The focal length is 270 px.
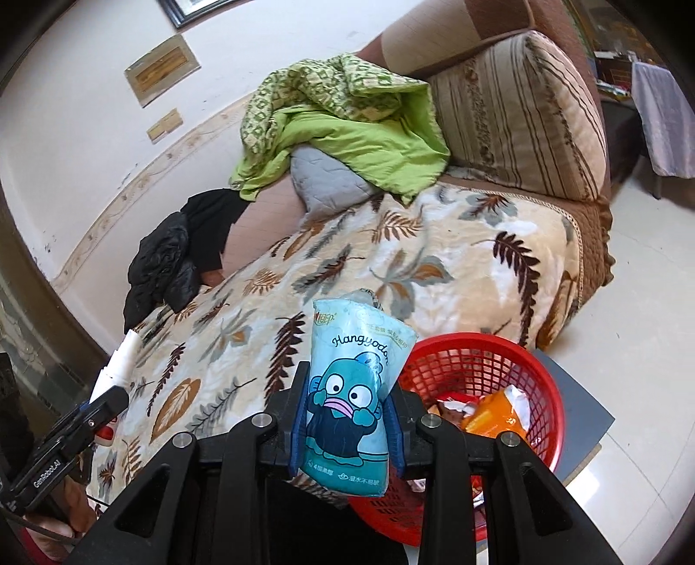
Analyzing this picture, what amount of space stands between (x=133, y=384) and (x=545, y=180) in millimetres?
1124

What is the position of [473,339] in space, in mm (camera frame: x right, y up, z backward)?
(135, -40, -250)

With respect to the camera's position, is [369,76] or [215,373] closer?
[215,373]

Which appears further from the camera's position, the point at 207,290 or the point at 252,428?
the point at 207,290

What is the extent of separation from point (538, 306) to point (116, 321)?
5.661 ft

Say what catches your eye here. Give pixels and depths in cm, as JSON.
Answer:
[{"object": "blue cartoon tissue pack", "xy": [349, 399], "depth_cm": 8.8}, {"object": "red basket", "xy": [527, 362], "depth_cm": 19.9}]

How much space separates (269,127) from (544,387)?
1009 mm

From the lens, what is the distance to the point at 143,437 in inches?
14.65

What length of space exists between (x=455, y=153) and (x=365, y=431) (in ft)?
2.486

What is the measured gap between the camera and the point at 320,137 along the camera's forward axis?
732 millimetres

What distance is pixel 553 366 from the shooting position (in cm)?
32.6

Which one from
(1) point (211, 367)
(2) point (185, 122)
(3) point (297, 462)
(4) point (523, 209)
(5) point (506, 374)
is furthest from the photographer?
(2) point (185, 122)

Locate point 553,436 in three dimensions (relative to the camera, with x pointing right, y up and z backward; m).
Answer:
(0.169, -0.109, -0.144)

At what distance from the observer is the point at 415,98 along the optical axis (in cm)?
60.0

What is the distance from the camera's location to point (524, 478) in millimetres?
49

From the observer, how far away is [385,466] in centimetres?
8.3

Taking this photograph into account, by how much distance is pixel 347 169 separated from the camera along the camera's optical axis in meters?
0.733

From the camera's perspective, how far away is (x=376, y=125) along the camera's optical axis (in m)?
0.687
